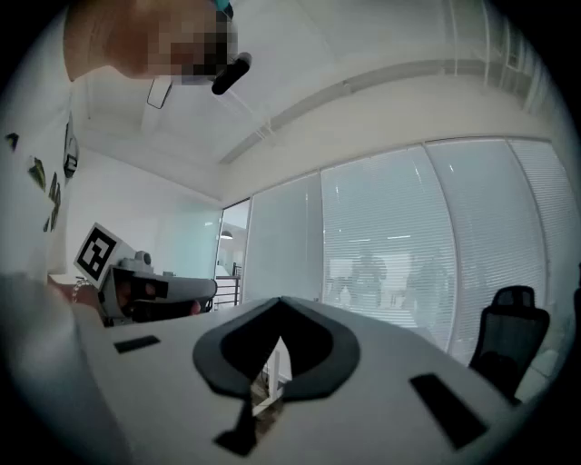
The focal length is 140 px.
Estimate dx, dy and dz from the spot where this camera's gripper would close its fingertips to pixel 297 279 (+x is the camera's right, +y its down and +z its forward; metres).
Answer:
(0.081, 0.474, 1.323)

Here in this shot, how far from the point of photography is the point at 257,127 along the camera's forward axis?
214.0 centimetres

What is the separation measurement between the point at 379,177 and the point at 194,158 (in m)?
3.34

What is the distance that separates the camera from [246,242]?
2042 mm

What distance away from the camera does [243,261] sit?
1.98 m

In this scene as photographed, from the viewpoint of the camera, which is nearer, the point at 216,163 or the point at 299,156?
the point at 299,156

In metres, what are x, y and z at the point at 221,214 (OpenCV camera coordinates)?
(-1.468, -0.336, 2.755)

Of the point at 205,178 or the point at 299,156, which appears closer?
the point at 299,156

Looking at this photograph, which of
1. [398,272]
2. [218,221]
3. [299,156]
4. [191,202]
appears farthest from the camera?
[218,221]

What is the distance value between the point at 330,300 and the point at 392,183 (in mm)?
1249

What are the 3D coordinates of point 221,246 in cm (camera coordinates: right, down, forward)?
(-140.1, 32.6, 259.0)

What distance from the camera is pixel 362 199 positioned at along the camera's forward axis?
1233mm

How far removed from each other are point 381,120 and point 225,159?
3.19 meters

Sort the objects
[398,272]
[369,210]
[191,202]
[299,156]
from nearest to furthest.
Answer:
[398,272], [369,210], [299,156], [191,202]

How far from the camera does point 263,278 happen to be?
169.4 cm

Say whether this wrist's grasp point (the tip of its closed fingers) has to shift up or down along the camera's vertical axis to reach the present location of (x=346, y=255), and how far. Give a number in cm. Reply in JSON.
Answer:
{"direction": "down", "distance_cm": 18.1}

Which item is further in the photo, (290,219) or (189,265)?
(189,265)

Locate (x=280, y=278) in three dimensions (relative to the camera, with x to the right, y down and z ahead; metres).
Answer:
(-0.122, 0.563, 1.558)

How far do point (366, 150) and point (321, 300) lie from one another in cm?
167.2

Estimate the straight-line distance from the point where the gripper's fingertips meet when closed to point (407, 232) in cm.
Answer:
129.6

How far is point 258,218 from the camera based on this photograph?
2029mm

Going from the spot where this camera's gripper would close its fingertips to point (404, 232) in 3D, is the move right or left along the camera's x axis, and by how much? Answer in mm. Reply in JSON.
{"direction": "right", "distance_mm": 964}

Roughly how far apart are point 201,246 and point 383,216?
9.373 ft

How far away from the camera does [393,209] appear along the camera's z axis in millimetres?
1050

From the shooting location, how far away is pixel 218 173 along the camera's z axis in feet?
9.32

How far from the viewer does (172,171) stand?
2037 mm

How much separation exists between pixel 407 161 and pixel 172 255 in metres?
3.48
